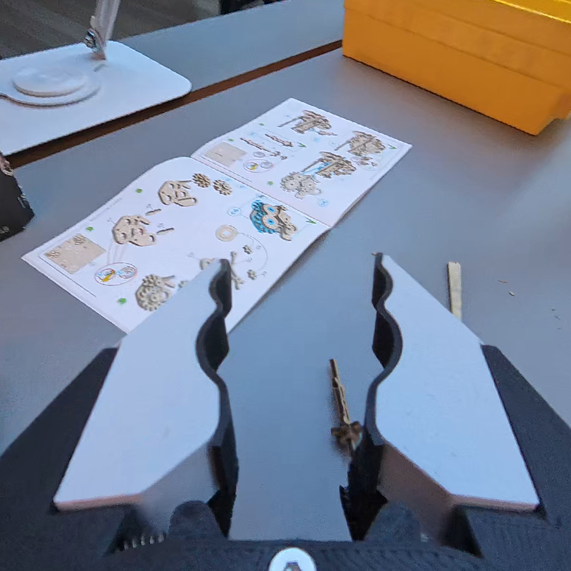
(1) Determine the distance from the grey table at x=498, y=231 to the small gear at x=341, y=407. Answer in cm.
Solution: roughly 20.8 centimeters
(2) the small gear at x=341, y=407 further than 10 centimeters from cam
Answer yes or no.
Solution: yes
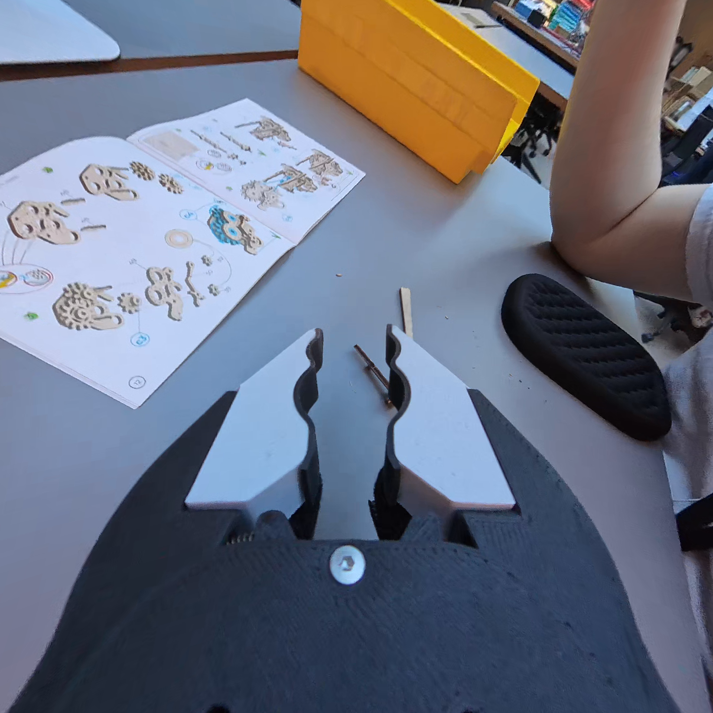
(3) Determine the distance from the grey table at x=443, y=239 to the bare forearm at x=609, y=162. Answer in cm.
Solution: roughly 18.3 centimeters
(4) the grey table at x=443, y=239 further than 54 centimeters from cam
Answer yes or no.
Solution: no
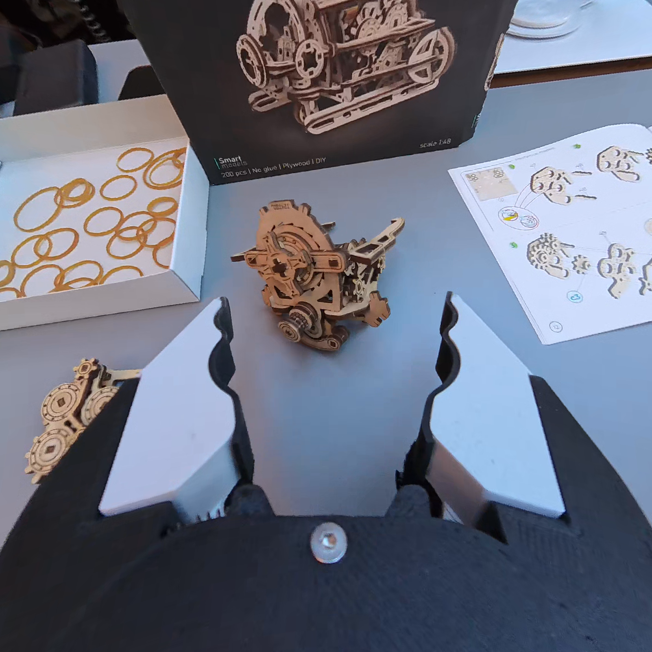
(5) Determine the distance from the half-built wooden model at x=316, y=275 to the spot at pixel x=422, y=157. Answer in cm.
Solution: roughly 15.9 centimeters
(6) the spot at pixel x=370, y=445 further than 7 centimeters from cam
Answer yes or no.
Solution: yes
